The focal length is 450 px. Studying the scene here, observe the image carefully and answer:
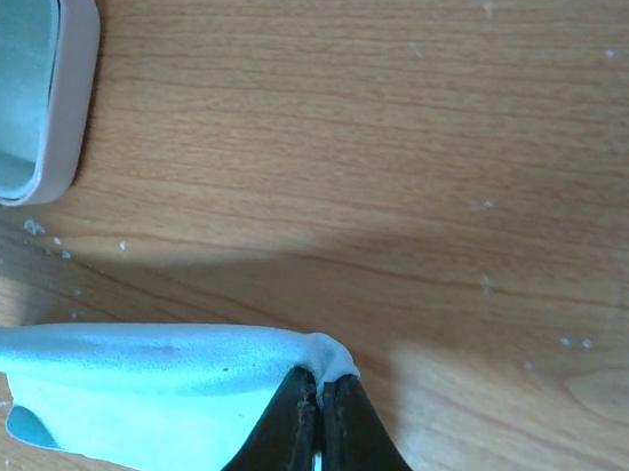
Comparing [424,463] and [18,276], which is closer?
[424,463]

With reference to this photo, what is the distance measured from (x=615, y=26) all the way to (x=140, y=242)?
0.133 m

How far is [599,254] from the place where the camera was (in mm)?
98

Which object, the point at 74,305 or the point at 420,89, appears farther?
the point at 74,305

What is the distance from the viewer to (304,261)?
4.75 inches

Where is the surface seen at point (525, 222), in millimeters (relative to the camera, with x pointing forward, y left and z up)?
(102, -48, 3)

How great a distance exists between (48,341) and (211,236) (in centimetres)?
5.3

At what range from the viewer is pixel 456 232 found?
10.7 cm

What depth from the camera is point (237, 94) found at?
12.1cm

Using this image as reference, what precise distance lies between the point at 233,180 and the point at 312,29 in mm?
44

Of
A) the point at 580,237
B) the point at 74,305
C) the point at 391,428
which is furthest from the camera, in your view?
the point at 74,305

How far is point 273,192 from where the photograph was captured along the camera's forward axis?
12.1 centimetres

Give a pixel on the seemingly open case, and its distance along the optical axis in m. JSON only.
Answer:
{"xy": [79, 73], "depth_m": 0.127}

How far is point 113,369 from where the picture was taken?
0.373 ft

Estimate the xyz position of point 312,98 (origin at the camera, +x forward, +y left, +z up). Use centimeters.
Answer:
(11.4, 0.0, 3.5)

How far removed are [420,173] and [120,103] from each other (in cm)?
9.1

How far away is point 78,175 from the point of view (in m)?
0.142

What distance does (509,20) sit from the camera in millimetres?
97
